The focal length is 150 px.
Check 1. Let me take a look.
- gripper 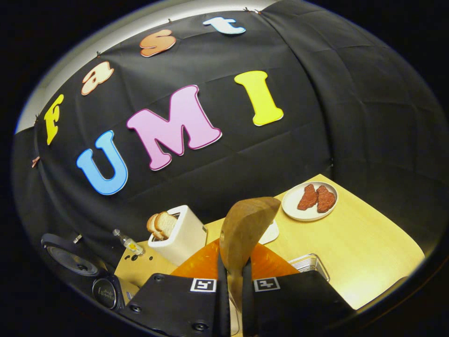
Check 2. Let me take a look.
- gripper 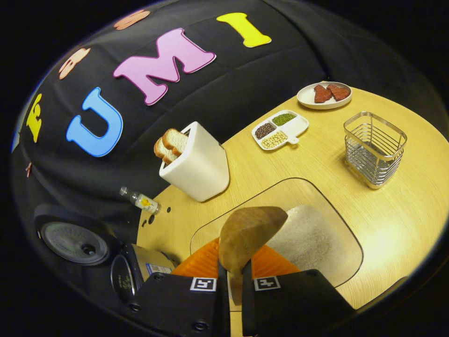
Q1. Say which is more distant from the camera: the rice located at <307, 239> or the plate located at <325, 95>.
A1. The plate.

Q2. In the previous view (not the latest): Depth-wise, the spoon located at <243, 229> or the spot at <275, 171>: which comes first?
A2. The spoon located at <243, 229>.

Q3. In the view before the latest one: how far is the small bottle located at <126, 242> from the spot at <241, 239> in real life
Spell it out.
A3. Seventy-one centimetres.

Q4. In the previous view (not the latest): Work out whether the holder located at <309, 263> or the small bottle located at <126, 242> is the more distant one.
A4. The small bottle.

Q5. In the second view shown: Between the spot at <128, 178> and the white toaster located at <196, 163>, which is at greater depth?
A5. The spot at <128, 178>.

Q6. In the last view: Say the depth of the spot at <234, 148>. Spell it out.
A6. Fifty-three centimetres.

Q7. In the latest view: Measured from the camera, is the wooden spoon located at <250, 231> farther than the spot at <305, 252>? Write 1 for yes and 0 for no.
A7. 0

